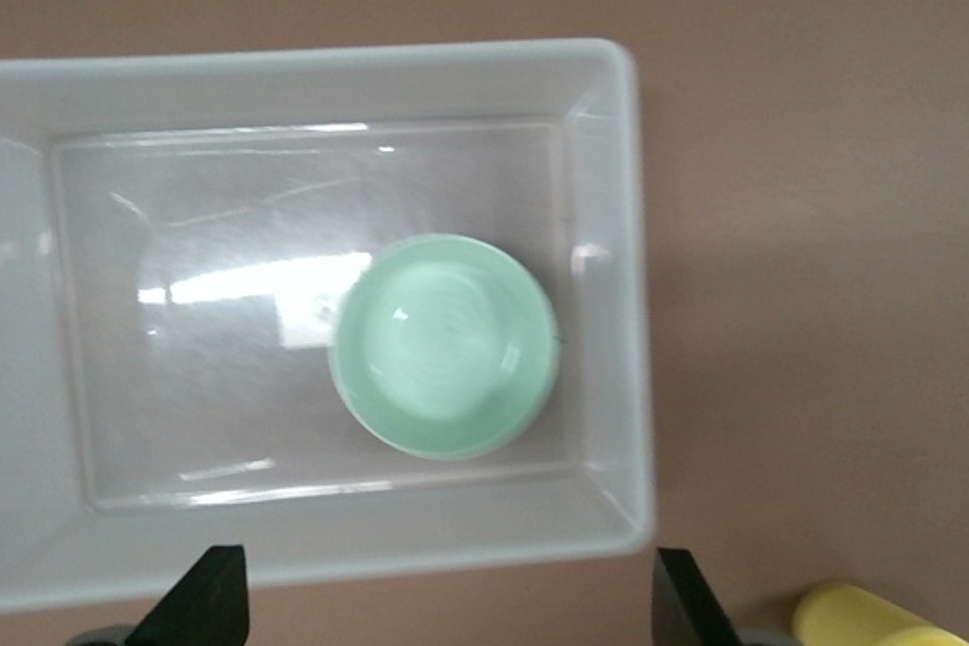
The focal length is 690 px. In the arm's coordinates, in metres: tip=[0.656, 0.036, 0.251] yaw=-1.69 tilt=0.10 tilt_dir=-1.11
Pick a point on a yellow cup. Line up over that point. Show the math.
Yellow cup: at (857, 634)
Where the gripper would land: (441, 421)
Error right in the picture ≈ 0.232 m
Error up in the picture ≈ -0.122 m
Picture right, in the arm's axes = (cos(yaw), sin(yaw)) = (cos(-1.69), sin(-1.69)) = (-0.119, -0.993)
Picture up, in the arm's axes = (-sin(yaw), cos(yaw)) = (0.993, -0.119)
Move = error right · picture right + error up · picture up = 0.232 · (-0.119, -0.993) + (-0.122) · (0.993, -0.119) = (-0.149, -0.216) m
Goal = tip + move = (0.656, 0.036) + (-0.149, -0.216) = (0.507, -0.180) m
Distance to move = √((-0.149)² + (-0.216)²) = 0.262 m
Lined up to begin with (within 0.02 m)? 0.262 ≥ 0.02, so no
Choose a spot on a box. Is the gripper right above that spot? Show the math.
Box: at (150, 232)
Where the gripper would land: (441, 421)
Error right in the picture ≈ -0.164 m
Error up in the picture ≈ 0.114 m
Picture right, in the arm's axes = (cos(yaw), sin(yaw)) = (cos(-1.69), sin(-1.69)) = (-0.119, -0.993)
Picture up, in the arm's axes = (-sin(yaw), cos(yaw)) = (0.993, -0.119)
Move = error right · picture right + error up · picture up = -0.164 · (-0.119, -0.993) + 0.114 · (0.993, -0.119) = (0.133, 0.149) m
Goal = tip + move = (0.656, 0.036) + (0.133, 0.149) = (0.789, 0.185) m
Distance to move = √(0.133² + 0.149²) = 0.200 m
Lined up (within 0.02 m)? 0.200 ≥ 0.02, so no
